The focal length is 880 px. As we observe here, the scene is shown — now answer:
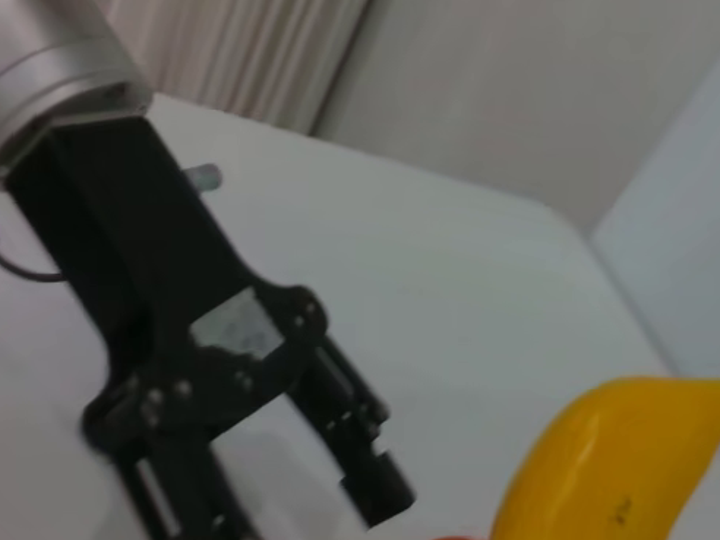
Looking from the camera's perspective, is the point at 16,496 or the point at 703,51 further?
the point at 703,51

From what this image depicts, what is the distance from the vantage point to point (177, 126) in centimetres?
52.7

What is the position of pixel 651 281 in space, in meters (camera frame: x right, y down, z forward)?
(0.211, 0.008, 0.640)

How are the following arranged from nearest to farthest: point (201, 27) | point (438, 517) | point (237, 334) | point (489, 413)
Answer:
point (237, 334) < point (438, 517) < point (489, 413) < point (201, 27)

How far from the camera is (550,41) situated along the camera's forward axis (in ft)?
3.564

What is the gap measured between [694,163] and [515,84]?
1.766 ft

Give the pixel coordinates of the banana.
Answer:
(600, 505)

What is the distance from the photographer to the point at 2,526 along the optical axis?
288mm

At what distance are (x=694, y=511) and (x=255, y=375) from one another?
0.991ft

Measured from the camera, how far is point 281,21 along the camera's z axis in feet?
4.976

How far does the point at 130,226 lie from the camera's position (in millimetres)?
225

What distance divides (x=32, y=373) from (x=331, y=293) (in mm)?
160

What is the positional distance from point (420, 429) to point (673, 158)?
1.180 feet

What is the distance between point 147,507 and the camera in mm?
205

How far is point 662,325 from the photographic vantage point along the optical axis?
61.4cm

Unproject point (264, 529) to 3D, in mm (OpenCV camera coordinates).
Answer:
(-35, 95, 326)

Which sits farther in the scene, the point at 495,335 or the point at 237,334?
the point at 495,335

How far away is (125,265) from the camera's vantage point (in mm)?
218
